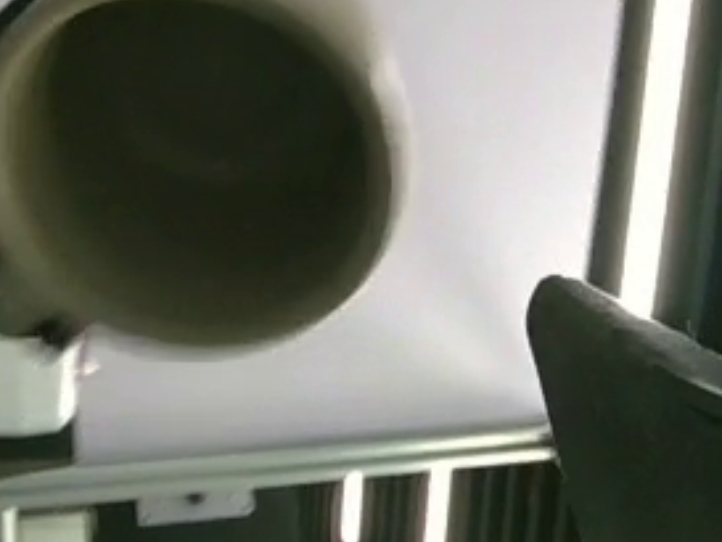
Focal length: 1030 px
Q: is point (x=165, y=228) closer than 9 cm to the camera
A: nope
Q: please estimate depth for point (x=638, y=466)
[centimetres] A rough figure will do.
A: 12 cm
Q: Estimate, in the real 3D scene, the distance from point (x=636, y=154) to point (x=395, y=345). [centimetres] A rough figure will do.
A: 224 cm
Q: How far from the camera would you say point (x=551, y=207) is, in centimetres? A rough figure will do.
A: 98 cm
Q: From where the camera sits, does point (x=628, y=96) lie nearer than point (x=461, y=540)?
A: yep
